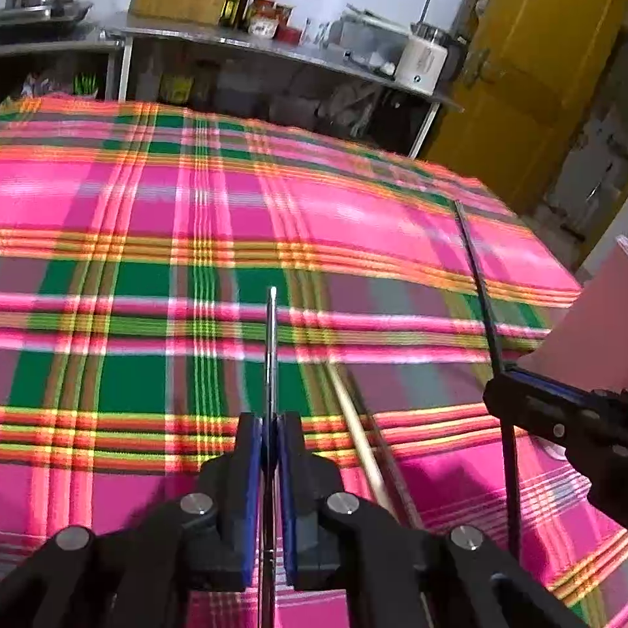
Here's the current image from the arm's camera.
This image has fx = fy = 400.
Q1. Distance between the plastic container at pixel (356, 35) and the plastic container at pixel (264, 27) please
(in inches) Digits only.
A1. 13.4

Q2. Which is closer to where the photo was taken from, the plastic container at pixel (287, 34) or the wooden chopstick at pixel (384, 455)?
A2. wooden chopstick

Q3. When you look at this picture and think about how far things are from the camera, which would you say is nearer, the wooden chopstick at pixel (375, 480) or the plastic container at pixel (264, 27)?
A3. wooden chopstick

